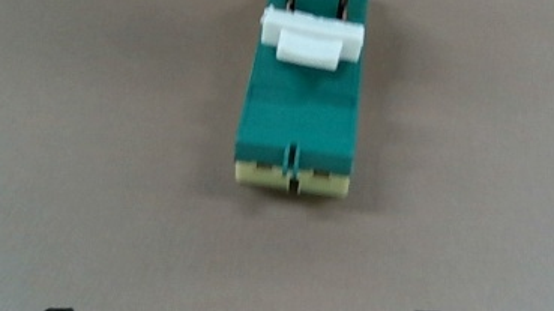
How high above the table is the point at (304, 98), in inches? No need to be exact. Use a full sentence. Relative to the table, the height of the point at (304, 98) is 1 inch.
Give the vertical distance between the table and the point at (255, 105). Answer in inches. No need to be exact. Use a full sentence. Relative to the table, the height of the point at (255, 105) is 1 inch.
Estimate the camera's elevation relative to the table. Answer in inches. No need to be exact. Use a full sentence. The lens's height over the table is 8 inches.
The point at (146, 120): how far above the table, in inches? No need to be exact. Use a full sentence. Relative to the table, the height of the point at (146, 120) is 0 inches.
